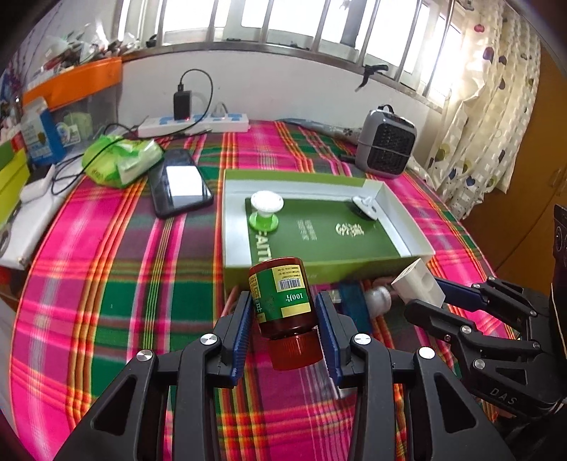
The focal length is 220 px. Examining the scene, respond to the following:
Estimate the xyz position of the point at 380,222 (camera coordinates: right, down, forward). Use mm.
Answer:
(139, -27, 290)

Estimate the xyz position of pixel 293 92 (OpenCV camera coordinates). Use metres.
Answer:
(0.030, -0.399, 0.487)

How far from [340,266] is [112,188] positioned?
323 mm

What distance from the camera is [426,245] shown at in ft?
0.755

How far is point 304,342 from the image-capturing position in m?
0.100

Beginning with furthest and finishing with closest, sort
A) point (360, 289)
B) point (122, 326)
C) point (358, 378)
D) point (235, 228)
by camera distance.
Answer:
point (235, 228) > point (360, 289) > point (122, 326) > point (358, 378)

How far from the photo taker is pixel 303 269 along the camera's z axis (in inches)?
4.53

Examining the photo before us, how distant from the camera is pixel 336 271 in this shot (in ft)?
0.621

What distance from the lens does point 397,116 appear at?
31.9 cm

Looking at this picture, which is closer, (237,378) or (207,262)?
(237,378)

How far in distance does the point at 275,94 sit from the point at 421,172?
0.465m

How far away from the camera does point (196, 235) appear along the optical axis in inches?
8.61

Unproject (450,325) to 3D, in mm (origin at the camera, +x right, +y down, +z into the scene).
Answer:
(105, 53, 100)

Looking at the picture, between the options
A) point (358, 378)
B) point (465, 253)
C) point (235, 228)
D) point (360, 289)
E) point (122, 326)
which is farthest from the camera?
point (465, 253)

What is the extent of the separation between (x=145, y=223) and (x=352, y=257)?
0.789ft

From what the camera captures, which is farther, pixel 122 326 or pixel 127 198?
pixel 127 198

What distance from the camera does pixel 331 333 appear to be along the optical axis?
8.3 centimetres

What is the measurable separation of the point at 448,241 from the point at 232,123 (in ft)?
1.600

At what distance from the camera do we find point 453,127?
44.2 cm

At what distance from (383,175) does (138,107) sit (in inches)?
25.61

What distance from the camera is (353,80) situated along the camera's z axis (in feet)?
1.539

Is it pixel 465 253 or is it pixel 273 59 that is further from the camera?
pixel 273 59

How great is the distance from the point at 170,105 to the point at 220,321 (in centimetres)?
60.4
